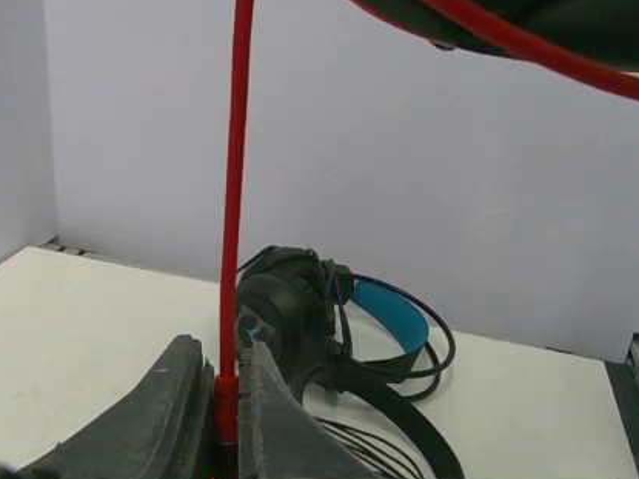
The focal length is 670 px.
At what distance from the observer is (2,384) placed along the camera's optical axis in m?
0.575

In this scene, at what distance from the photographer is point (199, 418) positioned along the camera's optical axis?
0.099 metres

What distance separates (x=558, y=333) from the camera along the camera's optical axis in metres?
0.807

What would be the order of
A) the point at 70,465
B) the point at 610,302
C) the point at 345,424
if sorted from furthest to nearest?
the point at 610,302 > the point at 345,424 > the point at 70,465

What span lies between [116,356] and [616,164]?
54.9 centimetres

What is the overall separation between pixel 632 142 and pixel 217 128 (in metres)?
0.447

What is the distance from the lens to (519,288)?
797mm

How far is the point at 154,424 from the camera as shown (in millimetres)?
90

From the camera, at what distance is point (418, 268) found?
2.661 ft

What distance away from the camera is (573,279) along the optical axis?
781mm

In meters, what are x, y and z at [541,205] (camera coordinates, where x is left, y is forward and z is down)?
(-0.239, 0.759, -0.036)

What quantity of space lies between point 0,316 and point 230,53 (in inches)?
15.21

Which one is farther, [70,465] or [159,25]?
[159,25]

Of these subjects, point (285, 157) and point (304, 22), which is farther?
point (285, 157)

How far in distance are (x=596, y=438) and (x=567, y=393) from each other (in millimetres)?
66

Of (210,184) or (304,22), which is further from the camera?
(210,184)

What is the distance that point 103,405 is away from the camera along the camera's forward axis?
0.568 metres

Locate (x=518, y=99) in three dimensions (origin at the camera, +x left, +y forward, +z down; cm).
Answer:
(-20.3, 72.3, -14.4)

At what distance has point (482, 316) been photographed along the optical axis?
818 millimetres

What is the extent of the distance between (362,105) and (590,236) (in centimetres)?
28.7

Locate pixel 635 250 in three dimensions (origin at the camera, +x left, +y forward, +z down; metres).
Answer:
(-0.338, 0.757, 0.013)

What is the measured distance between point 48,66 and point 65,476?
842 mm

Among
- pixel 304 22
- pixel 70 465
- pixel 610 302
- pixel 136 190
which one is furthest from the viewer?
pixel 136 190
